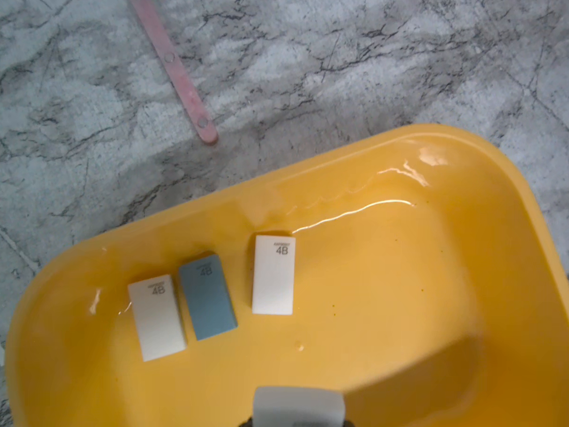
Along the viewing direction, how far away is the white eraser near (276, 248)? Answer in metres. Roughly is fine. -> The camera sees the white eraser near (276, 248) at a depth of 0.19 m.
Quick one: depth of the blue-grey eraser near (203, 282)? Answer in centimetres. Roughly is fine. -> The distance between the lens and the blue-grey eraser near (203, 282) is 19 cm.
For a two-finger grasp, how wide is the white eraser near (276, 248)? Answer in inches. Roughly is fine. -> Measured across, the white eraser near (276, 248) comes to 1 in.
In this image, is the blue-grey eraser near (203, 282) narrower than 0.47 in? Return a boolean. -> false
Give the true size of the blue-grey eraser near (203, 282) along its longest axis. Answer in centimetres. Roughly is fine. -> The maximum extent of the blue-grey eraser near (203, 282) is roughly 4 cm.
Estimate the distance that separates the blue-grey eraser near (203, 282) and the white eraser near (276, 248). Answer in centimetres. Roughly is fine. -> The distance separating the blue-grey eraser near (203, 282) and the white eraser near (276, 248) is roughly 5 cm.
